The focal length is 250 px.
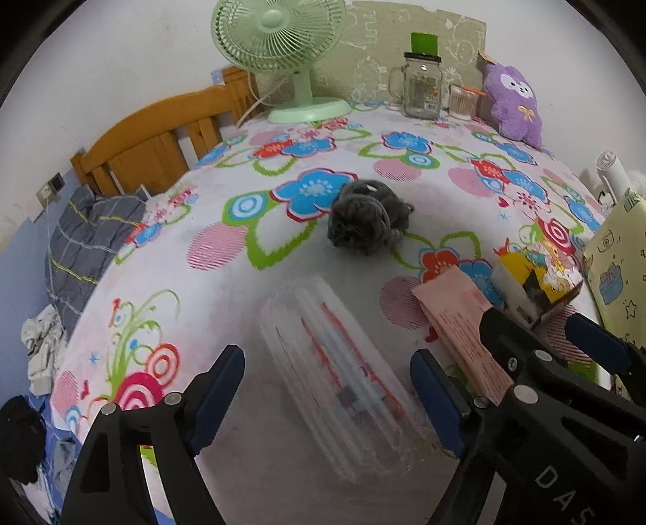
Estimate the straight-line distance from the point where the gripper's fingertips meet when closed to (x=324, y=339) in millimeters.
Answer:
5

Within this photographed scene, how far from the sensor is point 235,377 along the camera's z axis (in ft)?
0.315

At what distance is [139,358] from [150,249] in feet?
0.393

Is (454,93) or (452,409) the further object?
(454,93)

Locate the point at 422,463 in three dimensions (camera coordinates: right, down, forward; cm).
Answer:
(4.5, 8.5, 8.8)

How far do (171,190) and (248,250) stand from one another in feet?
0.675

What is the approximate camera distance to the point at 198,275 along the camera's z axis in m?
0.173

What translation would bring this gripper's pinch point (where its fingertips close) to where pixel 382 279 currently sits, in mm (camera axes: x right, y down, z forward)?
(36, -37, 25)

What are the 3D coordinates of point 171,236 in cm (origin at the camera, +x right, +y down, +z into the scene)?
(-15.2, -4.5, 20.8)

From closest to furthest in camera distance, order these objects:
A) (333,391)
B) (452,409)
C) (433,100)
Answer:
1. (452,409)
2. (333,391)
3. (433,100)

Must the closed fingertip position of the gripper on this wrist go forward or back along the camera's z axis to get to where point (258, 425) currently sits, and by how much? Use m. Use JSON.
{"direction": "back", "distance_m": 0.024}

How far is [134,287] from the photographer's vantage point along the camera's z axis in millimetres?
172

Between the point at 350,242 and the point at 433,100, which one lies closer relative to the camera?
the point at 350,242

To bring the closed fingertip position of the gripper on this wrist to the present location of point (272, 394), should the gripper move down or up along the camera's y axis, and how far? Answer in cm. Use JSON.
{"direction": "down", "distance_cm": 2.3}

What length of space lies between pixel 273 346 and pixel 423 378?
0.266 feet

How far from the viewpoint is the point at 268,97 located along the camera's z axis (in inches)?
19.37

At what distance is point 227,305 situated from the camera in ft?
0.505

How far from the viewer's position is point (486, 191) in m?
0.213

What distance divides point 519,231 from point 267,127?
43.3 cm

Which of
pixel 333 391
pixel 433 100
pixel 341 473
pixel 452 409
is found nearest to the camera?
pixel 452 409

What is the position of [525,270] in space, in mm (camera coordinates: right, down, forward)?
(123, -7, 117)

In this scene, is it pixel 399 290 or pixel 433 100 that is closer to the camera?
pixel 399 290

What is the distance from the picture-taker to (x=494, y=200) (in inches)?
7.98

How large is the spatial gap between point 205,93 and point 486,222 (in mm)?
675

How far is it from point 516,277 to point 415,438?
108mm

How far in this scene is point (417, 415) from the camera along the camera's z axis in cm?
10.3

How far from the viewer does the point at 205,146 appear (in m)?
0.579
